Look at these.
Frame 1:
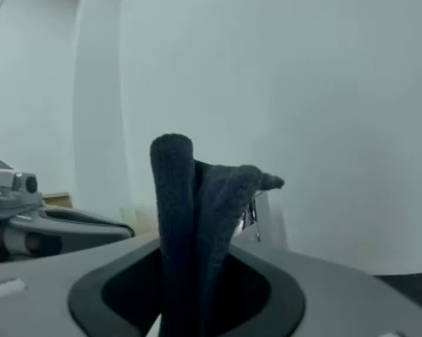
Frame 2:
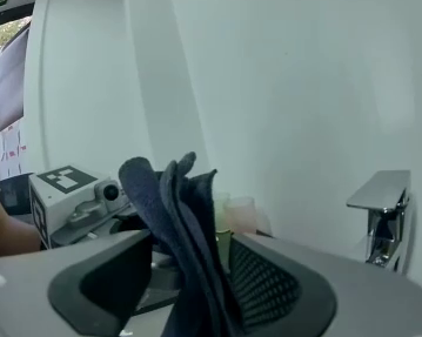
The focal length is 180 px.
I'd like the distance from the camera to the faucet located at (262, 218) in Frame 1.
Roughly 258 mm
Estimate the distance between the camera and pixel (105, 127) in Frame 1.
Roughly 590 mm
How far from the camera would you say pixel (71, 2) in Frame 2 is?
Roughly 621 mm
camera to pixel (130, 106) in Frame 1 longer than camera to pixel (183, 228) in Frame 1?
Yep
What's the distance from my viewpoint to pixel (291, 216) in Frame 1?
Roughly 295 mm
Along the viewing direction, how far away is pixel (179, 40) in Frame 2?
Roughly 596 mm
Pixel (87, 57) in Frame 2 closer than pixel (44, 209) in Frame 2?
Nope
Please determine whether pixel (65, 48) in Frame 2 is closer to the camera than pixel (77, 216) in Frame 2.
Nope
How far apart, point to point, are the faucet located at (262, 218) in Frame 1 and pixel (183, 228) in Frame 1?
Roughly 203 mm
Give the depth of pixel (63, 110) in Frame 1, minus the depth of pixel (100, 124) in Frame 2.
-145 mm
